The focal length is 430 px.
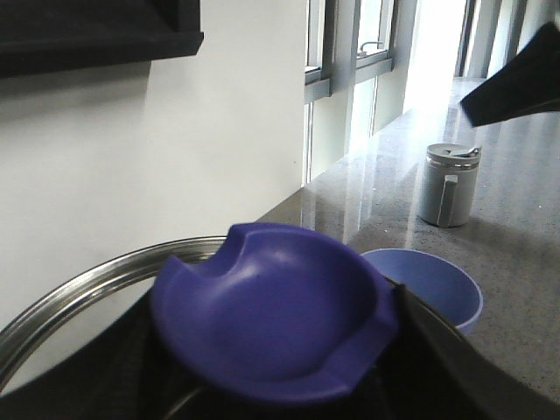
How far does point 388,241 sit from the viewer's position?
2.242ft

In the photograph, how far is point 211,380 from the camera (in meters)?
0.088

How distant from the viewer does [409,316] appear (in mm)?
102

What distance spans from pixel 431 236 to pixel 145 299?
0.664 meters

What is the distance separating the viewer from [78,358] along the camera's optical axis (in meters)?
0.077

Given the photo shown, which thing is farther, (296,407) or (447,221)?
(447,221)

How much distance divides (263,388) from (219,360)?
0.039 feet

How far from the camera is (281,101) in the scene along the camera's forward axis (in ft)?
2.386

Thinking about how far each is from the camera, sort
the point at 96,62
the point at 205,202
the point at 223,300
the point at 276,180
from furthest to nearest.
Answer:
1. the point at 276,180
2. the point at 205,202
3. the point at 96,62
4. the point at 223,300

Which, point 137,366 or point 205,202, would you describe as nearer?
point 137,366

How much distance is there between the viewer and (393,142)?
1.153m

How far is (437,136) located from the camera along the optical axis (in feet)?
3.971

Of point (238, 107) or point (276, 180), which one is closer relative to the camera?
point (238, 107)

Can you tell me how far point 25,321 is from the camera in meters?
0.194

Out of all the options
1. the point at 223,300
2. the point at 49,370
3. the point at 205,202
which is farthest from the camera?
the point at 205,202

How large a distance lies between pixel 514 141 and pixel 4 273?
1.190m

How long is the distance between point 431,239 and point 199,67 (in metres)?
0.442

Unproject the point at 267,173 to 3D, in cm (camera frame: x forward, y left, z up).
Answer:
(73.9, 2.3, 3.2)

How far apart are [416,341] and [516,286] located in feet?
1.870

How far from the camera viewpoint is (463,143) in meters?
1.153

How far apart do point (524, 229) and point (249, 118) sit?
491 millimetres

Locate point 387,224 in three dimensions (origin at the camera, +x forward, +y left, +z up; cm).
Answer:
(73.6, -18.2, -5.5)

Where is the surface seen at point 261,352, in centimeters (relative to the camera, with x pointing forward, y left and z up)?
(10.1, 0.5, -3.7)
